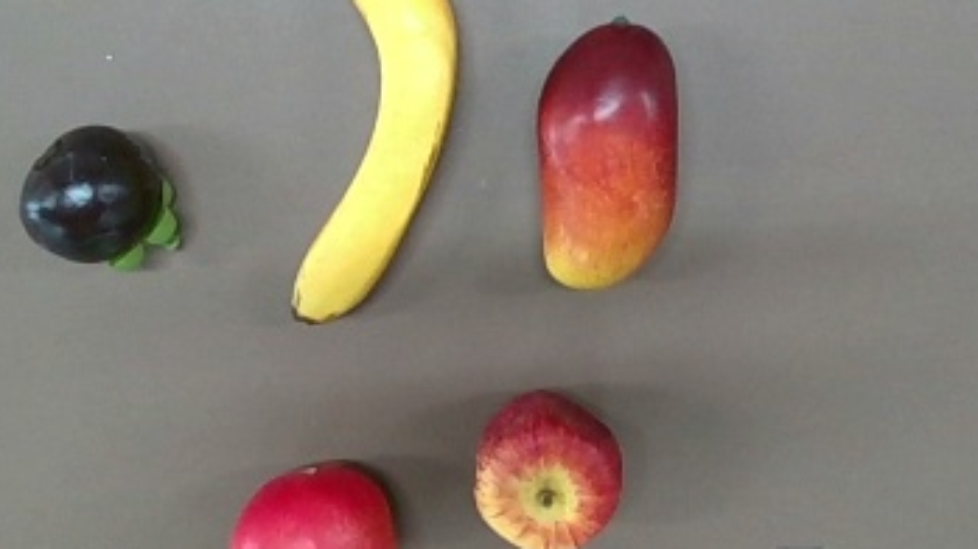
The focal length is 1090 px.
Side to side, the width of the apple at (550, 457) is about 7 cm.
